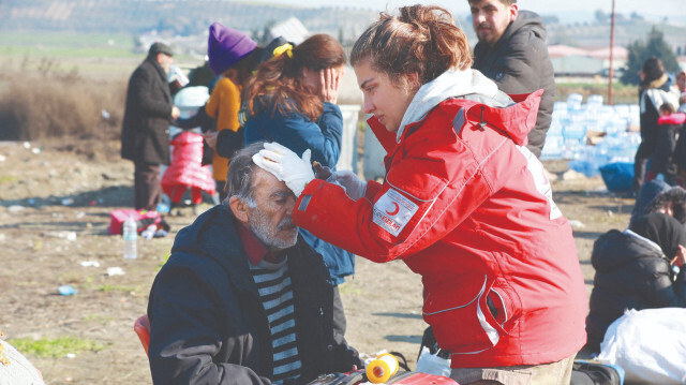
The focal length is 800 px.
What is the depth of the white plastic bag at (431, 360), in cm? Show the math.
Endpoints: (416, 363), (451, 370)
True span ≈ 16.6 cm
Span in the image = √((451 − 416)² + (370 − 363)²) = 36 px
Distance = focal length × true span ÷ span in the image = 800 × 16.6 ÷ 36 = 368.9 cm
